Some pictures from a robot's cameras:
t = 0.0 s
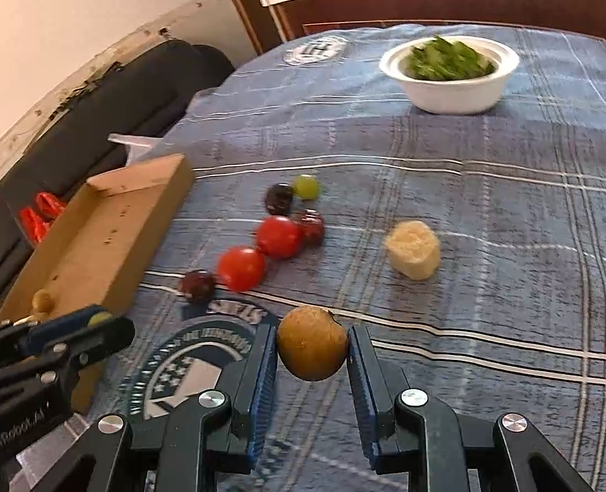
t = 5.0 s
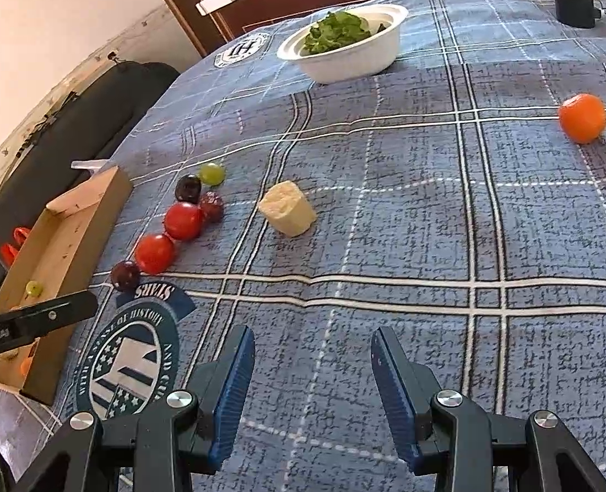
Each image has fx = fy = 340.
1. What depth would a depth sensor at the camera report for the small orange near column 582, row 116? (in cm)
15.0 cm
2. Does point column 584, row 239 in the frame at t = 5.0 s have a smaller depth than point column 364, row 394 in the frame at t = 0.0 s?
No
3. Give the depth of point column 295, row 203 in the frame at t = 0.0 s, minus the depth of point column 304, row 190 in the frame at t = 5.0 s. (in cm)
5.0 cm
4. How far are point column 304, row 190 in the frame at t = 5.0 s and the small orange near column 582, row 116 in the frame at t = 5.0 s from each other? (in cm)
20.6 cm
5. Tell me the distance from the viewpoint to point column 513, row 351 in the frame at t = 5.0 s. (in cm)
12.4 cm
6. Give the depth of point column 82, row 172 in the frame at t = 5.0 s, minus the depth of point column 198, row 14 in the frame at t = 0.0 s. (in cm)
-21.3 cm
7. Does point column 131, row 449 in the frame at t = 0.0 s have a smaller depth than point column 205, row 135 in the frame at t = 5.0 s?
Yes
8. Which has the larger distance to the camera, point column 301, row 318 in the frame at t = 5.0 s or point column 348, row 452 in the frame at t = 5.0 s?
Point column 301, row 318 in the frame at t = 5.0 s
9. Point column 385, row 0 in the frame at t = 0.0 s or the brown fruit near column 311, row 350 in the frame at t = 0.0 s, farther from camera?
Point column 385, row 0 in the frame at t = 0.0 s
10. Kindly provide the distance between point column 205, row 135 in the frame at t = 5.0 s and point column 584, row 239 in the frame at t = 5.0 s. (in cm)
39.0 cm
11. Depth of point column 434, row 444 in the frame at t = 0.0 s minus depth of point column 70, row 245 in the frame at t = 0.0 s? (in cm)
-33.7 cm
